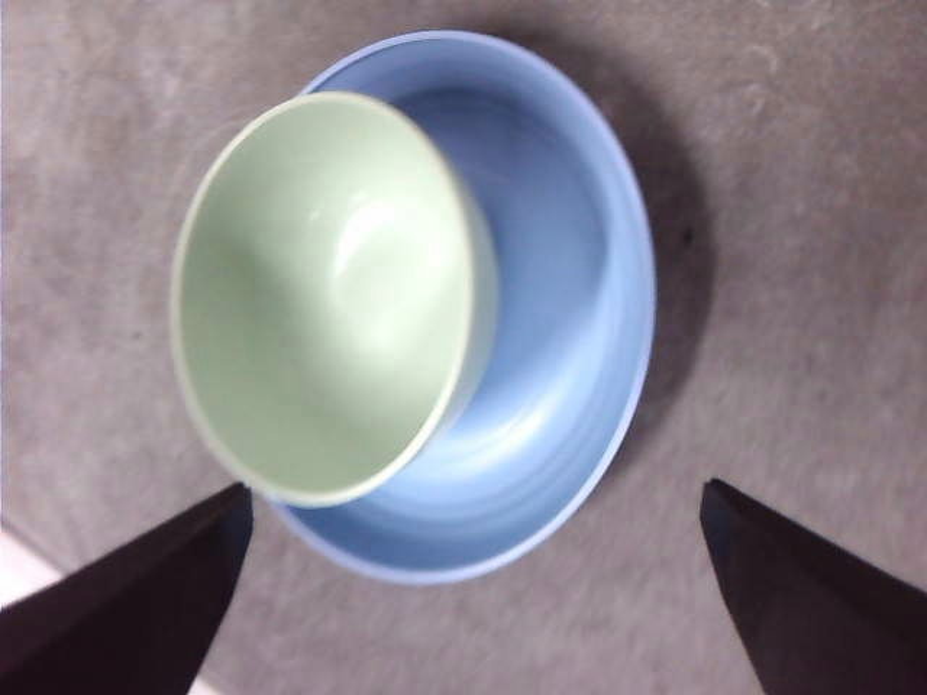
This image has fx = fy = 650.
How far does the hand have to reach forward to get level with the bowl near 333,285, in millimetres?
173
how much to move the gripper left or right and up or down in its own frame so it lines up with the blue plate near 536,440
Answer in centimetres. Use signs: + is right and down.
2.2, 4.8
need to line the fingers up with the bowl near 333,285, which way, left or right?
left
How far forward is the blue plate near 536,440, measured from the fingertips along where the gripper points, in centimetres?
10.7
